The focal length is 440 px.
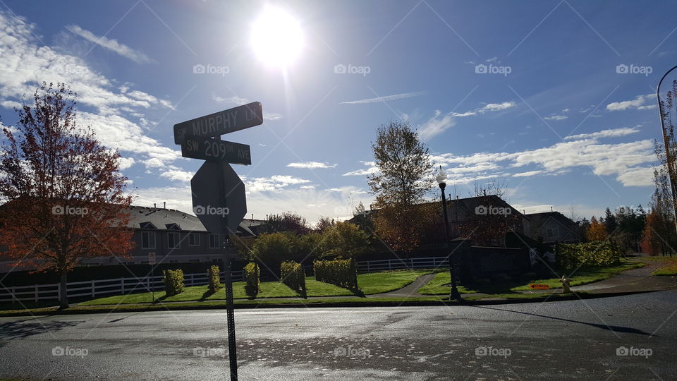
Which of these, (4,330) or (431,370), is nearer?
(431,370)

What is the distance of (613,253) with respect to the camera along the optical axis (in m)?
33.4

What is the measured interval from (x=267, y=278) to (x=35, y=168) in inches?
871

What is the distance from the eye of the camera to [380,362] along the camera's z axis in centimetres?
780

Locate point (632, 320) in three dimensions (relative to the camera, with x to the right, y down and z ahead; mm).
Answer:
(6936, 3072, 10414)

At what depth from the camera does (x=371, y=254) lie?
42.9m

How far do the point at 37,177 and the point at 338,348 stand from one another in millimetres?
20259

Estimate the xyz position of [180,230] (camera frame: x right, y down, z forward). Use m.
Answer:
(-18.37, 4.64, 51.41)

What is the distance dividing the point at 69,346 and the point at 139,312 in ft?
31.7

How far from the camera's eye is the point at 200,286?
34844 mm

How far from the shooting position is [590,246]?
3375 cm

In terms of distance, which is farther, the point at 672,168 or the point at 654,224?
the point at 654,224

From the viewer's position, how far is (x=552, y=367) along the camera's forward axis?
6.88 metres

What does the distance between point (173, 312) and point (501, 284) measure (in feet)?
52.2

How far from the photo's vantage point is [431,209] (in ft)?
143

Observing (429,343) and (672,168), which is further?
(672,168)

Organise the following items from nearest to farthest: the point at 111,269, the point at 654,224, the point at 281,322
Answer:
the point at 281,322
the point at 111,269
the point at 654,224

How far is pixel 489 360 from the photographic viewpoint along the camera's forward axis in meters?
7.44

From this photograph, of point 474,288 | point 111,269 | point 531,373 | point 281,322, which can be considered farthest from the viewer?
point 111,269

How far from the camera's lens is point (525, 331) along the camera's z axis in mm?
9836

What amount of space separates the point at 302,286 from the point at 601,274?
16.8m

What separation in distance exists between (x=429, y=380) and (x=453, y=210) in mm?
61579

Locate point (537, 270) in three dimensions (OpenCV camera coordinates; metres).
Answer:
(12.90, 5.18, 28.55)
